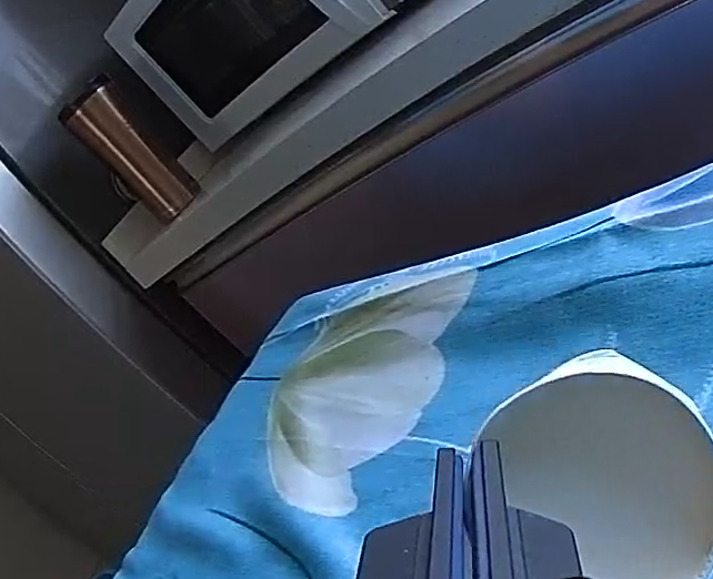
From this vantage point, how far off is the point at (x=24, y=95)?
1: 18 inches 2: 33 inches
2
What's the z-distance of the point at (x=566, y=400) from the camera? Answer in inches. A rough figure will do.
5 inches
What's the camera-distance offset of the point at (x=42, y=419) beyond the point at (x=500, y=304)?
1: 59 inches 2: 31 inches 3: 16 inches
2
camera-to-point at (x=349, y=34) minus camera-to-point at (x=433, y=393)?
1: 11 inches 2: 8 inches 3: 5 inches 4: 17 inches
4
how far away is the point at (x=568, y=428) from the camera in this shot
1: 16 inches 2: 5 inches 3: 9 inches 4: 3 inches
2
